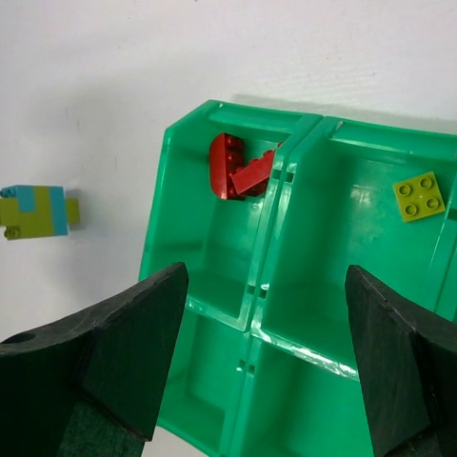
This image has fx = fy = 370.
Claim one: the single yellow-green brick at (418, 197) sits left of the red legos at (237, 167). Claim two: the single yellow-green brick at (418, 197) sits right of the red legos at (237, 167). Which claim is true, the first claim or the second claim? Answer: The second claim
Numbering them 1 and 2 from the left in this photo, which gets number 1, the single yellow-green brick at (418, 197) or the red legos at (237, 167)? Answer: The red legos
